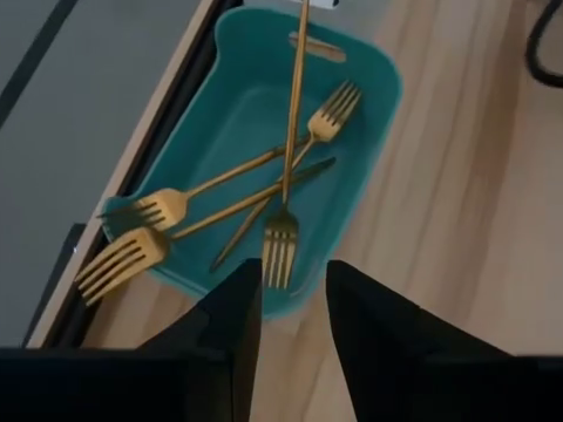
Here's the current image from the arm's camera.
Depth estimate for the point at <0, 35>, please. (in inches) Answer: 54.5 inches
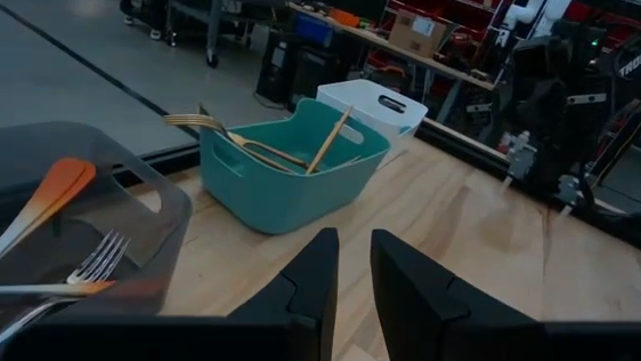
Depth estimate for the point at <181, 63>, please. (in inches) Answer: 133.8 inches
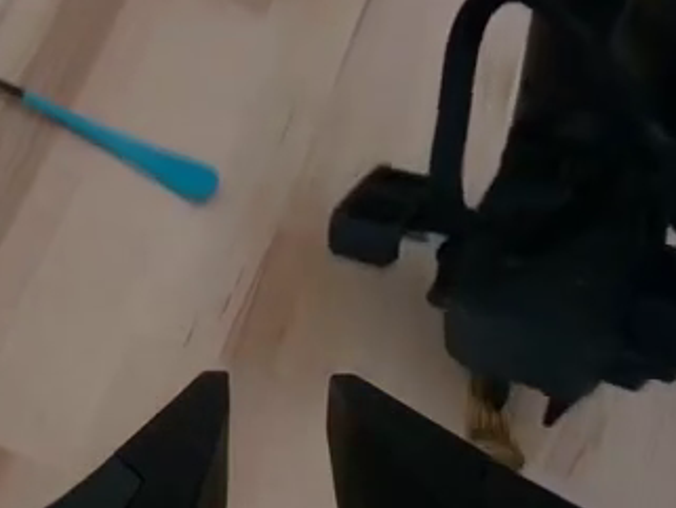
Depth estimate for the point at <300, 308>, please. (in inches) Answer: 12.5 inches
